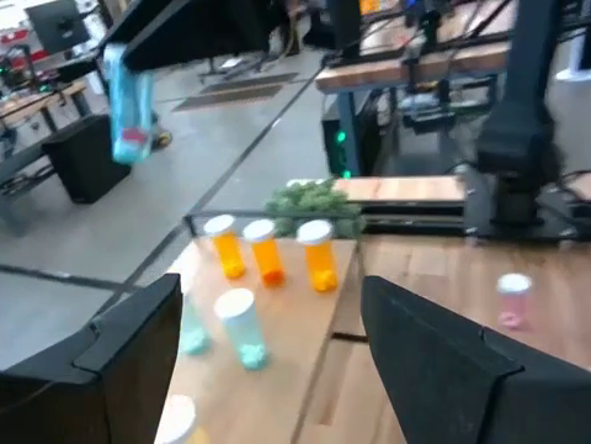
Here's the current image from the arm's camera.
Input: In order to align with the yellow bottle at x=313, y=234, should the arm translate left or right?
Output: right
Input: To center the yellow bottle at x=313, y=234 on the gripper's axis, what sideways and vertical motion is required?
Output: right by 1.8 inches and down by 2.5 inches
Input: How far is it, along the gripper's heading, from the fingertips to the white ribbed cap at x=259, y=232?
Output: 9.2 inches
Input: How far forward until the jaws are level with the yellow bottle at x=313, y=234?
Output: 8.2 inches
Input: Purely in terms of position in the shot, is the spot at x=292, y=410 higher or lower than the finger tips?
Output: lower
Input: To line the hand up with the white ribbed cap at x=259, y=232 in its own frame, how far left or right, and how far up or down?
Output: right by 0.1 inches and down by 2.8 inches
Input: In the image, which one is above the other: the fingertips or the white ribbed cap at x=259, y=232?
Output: the white ribbed cap at x=259, y=232
